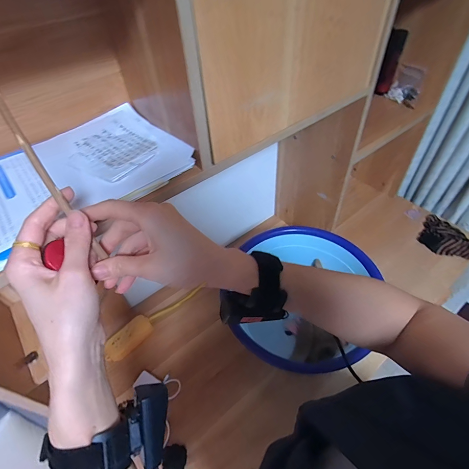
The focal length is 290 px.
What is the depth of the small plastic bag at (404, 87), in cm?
84.2
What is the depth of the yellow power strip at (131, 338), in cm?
77.3
